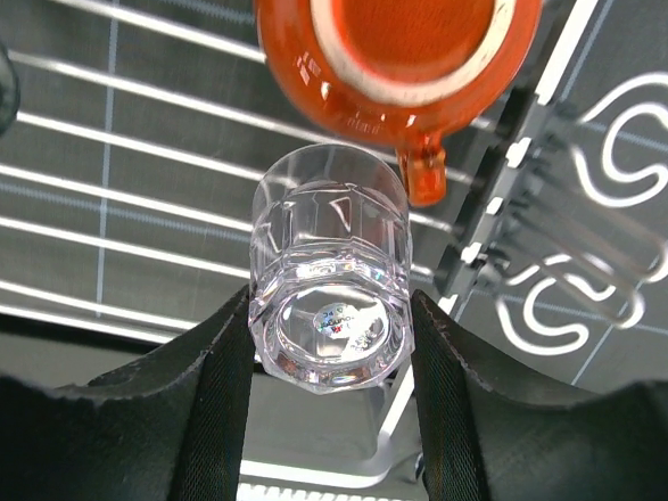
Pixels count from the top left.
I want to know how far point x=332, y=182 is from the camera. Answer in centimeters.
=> 14.4
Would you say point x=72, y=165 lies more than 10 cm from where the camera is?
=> Yes.
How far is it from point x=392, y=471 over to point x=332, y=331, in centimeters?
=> 25.4
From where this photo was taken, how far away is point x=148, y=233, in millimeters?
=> 243
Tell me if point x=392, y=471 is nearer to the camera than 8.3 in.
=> No.
